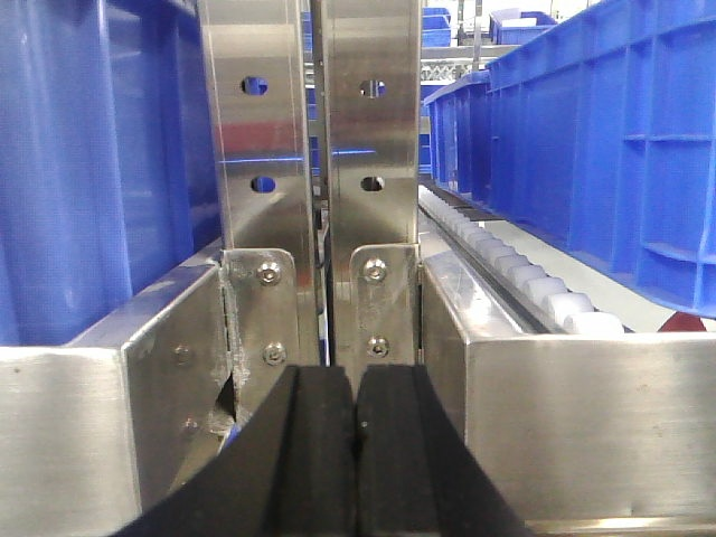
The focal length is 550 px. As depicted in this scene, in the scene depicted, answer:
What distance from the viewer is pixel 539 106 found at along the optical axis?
0.457 m

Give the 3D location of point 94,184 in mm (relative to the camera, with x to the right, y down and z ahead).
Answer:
(-109, -25, 240)

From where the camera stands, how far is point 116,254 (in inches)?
9.97

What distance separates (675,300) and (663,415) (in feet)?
0.343

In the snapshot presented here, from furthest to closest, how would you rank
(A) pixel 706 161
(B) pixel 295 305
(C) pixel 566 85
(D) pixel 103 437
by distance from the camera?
(C) pixel 566 85 → (B) pixel 295 305 → (A) pixel 706 161 → (D) pixel 103 437

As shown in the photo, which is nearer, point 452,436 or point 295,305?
point 452,436

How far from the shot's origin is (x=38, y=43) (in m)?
0.202

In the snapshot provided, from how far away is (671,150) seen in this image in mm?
263

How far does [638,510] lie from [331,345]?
0.173 m

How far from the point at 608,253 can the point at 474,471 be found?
0.284 metres

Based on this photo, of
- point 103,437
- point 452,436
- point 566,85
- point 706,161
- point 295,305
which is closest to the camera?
point 452,436

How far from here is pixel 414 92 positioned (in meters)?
0.262

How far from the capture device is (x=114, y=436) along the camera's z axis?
170 millimetres

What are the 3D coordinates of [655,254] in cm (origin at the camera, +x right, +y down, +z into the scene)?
(15.5, 0.6, 27.8)

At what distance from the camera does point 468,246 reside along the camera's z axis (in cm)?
39.7

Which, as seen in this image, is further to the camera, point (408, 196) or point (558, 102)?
point (558, 102)

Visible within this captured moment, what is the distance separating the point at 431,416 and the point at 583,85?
328mm

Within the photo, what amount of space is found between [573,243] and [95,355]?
31.6 cm

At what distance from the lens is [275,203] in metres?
0.266

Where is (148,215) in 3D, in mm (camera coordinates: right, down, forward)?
(-103, -14, 289)

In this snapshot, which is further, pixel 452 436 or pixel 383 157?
pixel 383 157

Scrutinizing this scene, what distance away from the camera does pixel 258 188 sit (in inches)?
10.18

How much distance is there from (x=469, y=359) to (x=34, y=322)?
0.560ft
